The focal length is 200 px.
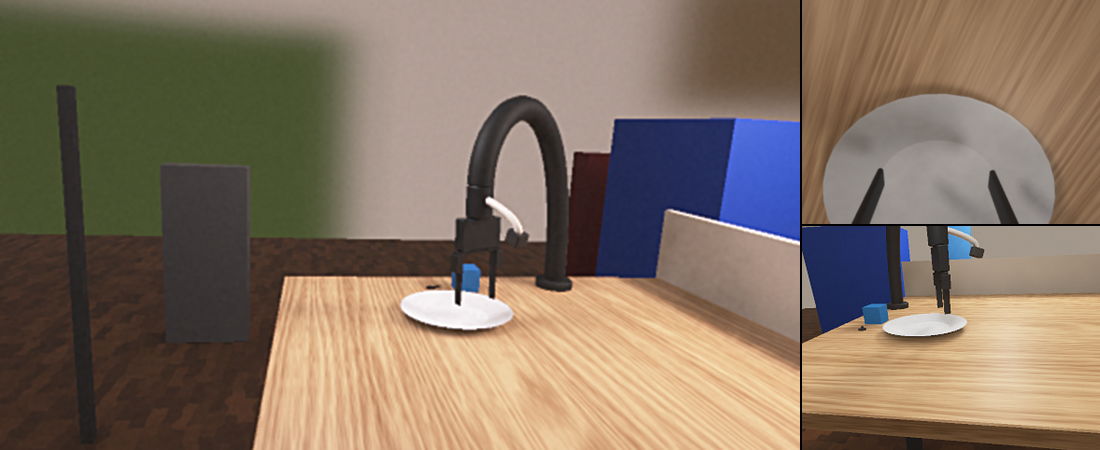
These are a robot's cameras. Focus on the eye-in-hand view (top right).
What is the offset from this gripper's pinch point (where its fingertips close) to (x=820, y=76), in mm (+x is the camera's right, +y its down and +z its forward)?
(-107, -84, 19)

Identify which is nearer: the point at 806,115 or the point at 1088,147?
the point at 806,115

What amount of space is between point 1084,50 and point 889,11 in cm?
16.8

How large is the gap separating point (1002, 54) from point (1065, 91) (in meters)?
0.068

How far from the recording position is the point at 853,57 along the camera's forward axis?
17.0cm

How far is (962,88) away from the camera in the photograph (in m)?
0.184

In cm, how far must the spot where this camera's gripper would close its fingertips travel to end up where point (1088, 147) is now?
15.6

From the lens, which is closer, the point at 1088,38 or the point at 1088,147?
the point at 1088,38

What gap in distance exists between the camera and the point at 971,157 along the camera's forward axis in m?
0.200

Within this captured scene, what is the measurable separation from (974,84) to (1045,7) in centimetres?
8.3

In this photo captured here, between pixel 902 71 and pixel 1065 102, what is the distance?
0.153 metres

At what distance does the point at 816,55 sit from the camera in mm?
168

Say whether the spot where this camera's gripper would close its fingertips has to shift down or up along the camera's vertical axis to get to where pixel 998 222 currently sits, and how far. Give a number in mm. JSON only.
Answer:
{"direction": "down", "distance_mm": 69}

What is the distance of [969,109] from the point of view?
0.172 metres

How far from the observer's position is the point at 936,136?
0.189 meters

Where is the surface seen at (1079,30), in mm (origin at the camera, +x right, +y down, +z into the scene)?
(107, -68, 175)

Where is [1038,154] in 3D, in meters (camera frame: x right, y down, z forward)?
(0.079, 0.039, 0.187)

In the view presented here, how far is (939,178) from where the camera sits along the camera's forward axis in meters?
0.205

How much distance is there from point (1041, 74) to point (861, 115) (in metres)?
0.170

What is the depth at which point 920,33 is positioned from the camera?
0.552ft

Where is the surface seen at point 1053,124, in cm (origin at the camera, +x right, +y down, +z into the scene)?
(9.7, 1.2, 19.8)

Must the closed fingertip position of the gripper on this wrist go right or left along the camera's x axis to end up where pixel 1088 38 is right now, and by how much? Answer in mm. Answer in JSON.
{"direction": "right", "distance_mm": 127}

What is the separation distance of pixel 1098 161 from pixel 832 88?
0.886 feet

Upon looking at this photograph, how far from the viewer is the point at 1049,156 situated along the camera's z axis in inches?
8.19
